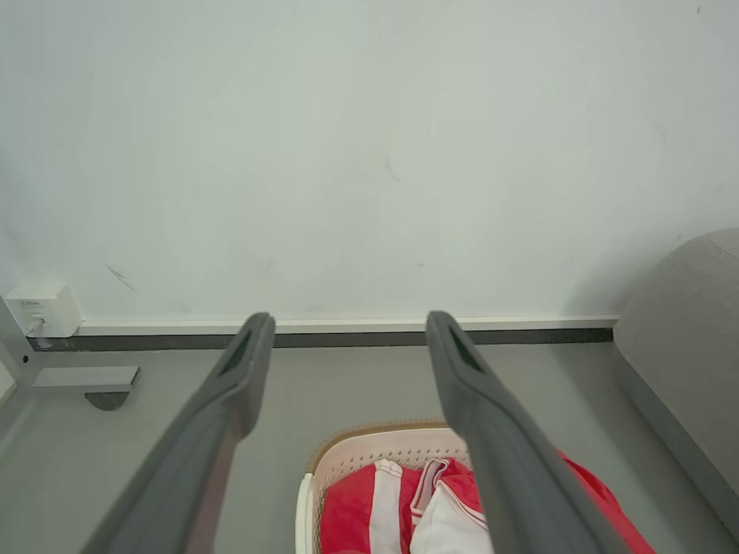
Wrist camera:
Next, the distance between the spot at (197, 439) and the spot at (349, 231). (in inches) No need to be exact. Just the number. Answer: 23
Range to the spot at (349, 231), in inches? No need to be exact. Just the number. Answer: 25
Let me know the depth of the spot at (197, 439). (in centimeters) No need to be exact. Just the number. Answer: 6
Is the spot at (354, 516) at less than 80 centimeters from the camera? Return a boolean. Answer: true
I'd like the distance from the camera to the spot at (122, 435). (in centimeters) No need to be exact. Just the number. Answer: 57
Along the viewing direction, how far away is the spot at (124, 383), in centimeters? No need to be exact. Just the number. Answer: 57
